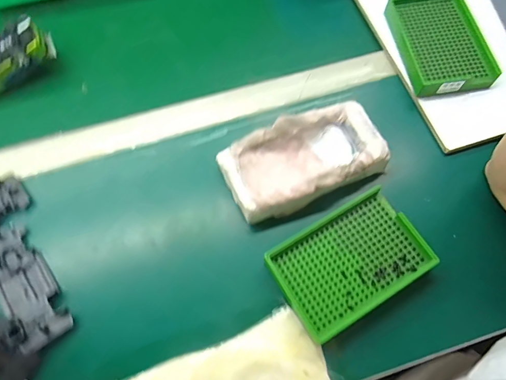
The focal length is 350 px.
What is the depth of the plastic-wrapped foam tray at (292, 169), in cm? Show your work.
Edge pixels: (230, 190), (374, 125)
Real size ≈ 17.0 cm
Size in pixels = √((374 − 230)² + (190 − 125)²) = 158 px
Distance = focal length × real size / size in pixels = 350 × 17.0 / 158 = 37.7 cm
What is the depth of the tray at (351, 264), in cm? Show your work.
Edge pixels: (289, 304), (408, 220)
Real size ≈ 14.0 cm
Size in pixels = √((408 − 289)² + (304 − 220)²) = 146 px
Distance = focal length × real size / size in pixels = 350 × 14.0 / 146 = 33.6 cm
